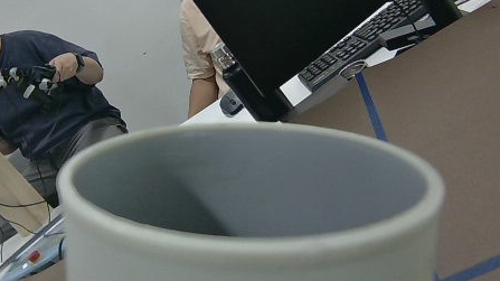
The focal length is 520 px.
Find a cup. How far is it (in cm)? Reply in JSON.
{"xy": [223, 206], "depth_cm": 15.9}
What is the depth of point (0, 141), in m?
2.051
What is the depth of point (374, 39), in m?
1.049
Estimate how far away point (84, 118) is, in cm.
200.3
